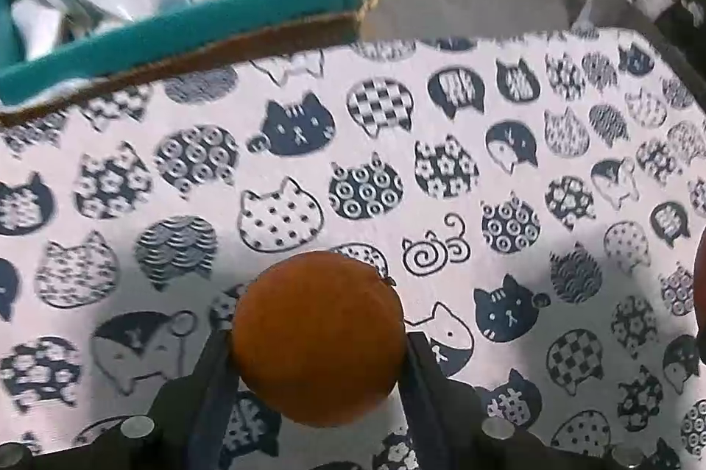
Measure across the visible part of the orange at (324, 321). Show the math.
Physical span ≈ 4.2 cm
Opposite edges: (292, 418), (346, 256)
Span in the image = sqrt((346 - 292)^2 + (418 - 256)^2) = 171 px
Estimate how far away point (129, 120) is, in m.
0.22
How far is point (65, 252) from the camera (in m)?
0.20
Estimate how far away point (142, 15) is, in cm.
34.0
